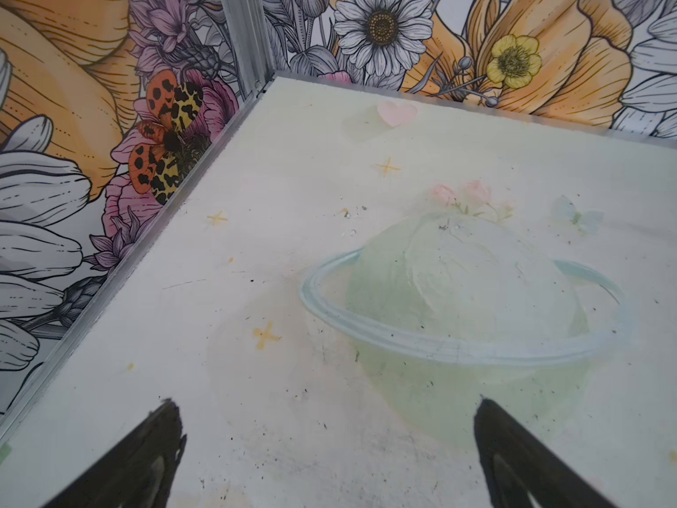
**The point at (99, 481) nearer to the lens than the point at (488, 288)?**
yes

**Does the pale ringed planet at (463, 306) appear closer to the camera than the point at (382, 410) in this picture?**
no

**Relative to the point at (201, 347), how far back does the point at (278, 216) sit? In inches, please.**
2.6 inches

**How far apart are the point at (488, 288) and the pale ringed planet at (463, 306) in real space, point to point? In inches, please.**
1.2 inches

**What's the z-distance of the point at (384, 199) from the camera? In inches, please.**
12.7 inches

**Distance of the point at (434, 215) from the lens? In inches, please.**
12.2 inches

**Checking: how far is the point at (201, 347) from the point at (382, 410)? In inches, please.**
6.0 inches

